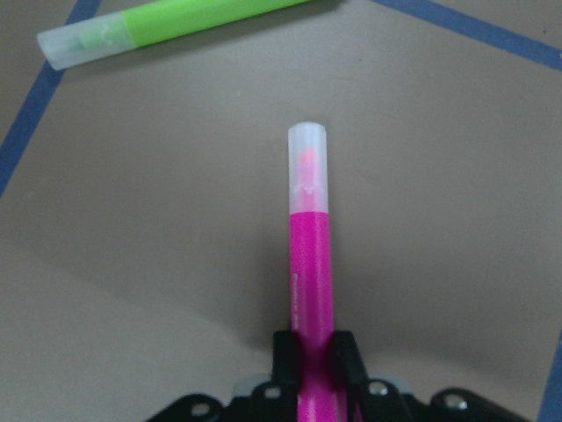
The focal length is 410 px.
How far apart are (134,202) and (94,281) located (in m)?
0.035

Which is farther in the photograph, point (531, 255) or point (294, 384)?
point (531, 255)

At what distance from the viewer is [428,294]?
0.163m

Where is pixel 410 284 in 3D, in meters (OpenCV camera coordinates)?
(0.051, 0.029, 0.164)

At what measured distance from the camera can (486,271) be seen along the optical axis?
165mm

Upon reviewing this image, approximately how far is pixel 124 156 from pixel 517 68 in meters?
0.175

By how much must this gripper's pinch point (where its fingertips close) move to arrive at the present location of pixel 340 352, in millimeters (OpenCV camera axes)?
(7, -10, -24)

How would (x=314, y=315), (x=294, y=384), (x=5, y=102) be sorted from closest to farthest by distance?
1. (x=294, y=384)
2. (x=314, y=315)
3. (x=5, y=102)

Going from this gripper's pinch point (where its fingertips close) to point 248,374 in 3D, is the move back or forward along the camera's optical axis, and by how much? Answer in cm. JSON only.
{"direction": "back", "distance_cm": 3.4}

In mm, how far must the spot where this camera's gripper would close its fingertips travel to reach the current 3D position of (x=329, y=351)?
15

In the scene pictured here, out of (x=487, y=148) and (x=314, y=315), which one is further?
(x=487, y=148)

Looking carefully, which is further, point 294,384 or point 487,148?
point 487,148

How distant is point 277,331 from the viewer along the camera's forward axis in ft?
0.512

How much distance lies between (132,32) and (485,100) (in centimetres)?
15.2

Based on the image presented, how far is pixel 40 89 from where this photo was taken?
0.570 feet

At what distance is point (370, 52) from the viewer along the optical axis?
0.180 metres

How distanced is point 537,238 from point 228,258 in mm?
127

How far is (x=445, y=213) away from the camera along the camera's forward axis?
0.168 m

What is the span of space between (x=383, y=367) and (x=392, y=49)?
132 millimetres

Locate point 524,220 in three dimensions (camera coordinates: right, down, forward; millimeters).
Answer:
(100, 4, 169)

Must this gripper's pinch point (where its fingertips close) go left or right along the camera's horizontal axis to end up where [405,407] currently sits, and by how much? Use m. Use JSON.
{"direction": "right", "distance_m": 0.020}

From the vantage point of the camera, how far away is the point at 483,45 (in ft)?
0.594

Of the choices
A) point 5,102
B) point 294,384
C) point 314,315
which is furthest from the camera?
point 5,102

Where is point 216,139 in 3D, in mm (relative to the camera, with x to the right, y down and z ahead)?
(-28, -30, 172)

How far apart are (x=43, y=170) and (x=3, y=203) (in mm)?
21

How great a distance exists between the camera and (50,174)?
168mm

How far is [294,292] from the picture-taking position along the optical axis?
15.4cm
